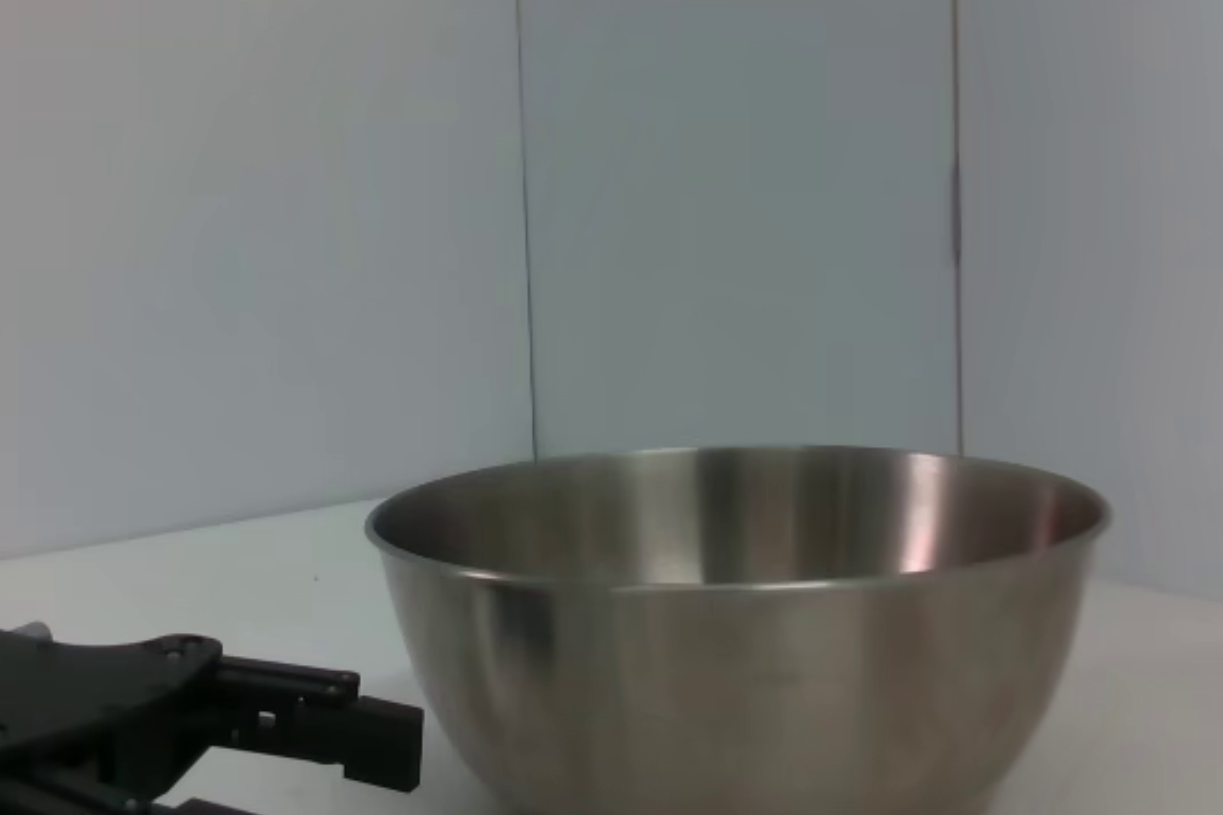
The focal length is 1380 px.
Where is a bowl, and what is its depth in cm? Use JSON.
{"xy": [703, 655], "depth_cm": 33.3}
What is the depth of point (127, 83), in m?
0.832
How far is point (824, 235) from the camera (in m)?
0.784
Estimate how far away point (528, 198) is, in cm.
101.8
